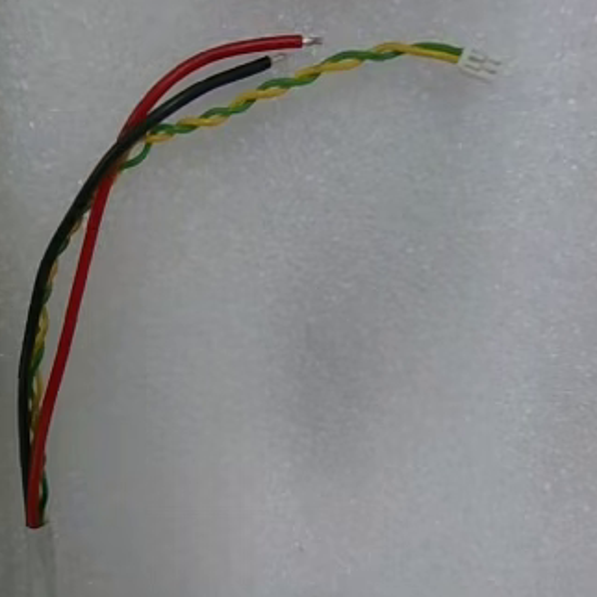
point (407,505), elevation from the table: 0.0 centimetres
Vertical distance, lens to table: 12.0 centimetres
